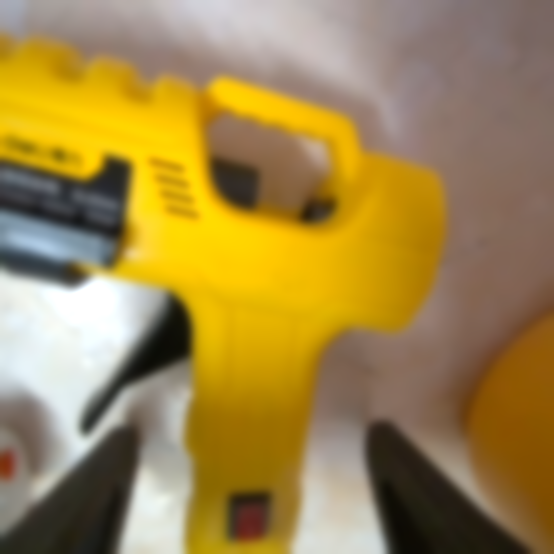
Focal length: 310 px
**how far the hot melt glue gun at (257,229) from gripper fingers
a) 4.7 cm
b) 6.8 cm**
b)

